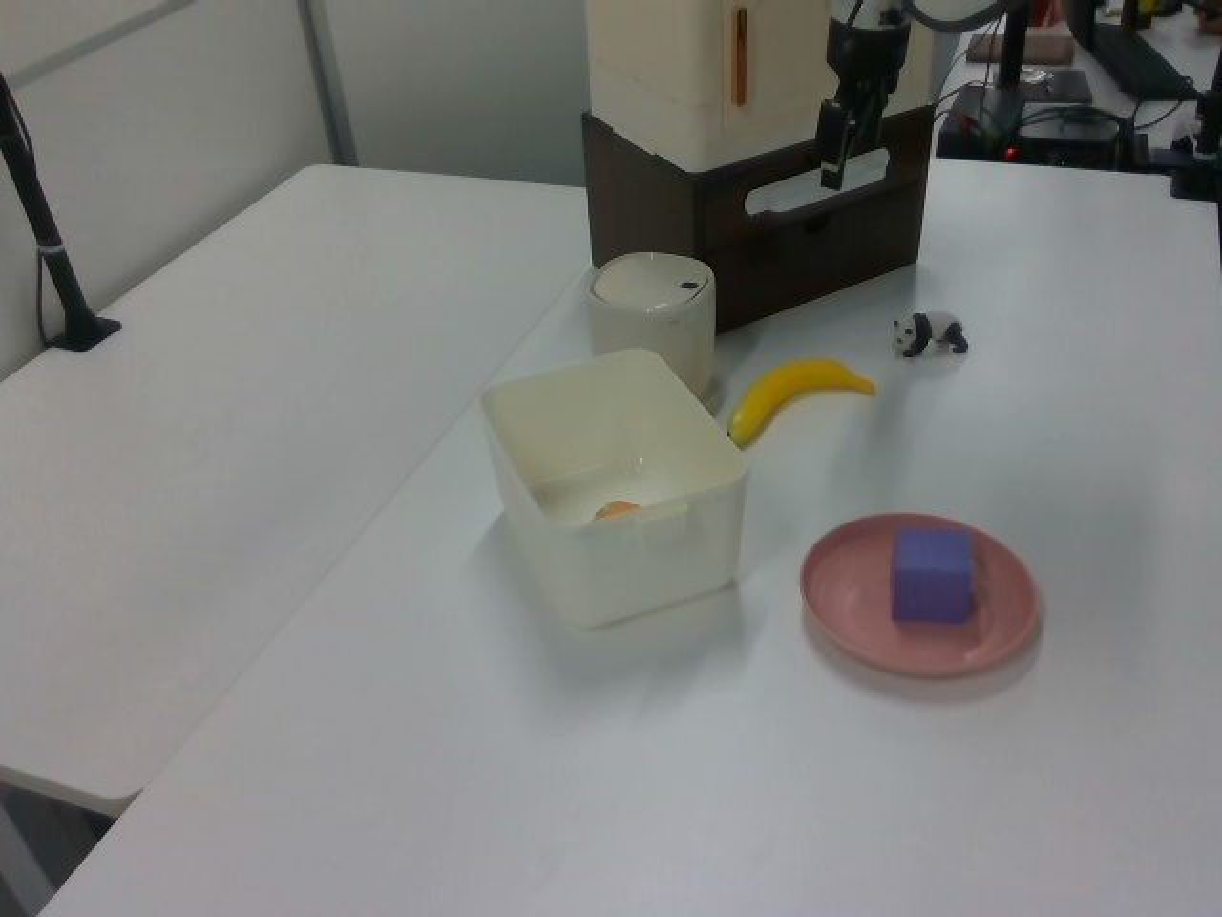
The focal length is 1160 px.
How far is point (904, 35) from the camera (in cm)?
106.6
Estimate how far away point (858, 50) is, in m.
1.068
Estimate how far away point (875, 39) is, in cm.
105.5
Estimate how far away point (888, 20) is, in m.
1.035
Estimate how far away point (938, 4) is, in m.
0.904
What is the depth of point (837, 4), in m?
1.044
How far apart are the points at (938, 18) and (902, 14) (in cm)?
12.8
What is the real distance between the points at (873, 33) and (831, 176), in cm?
14.5
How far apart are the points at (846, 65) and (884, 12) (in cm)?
6.7
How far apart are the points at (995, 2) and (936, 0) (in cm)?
4.4
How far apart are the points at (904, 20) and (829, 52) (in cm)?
8.0
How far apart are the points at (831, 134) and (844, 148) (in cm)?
3.2
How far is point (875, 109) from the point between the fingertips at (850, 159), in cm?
5.6
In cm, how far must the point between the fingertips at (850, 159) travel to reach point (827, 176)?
5.6
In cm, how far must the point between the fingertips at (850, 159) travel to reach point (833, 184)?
5.7
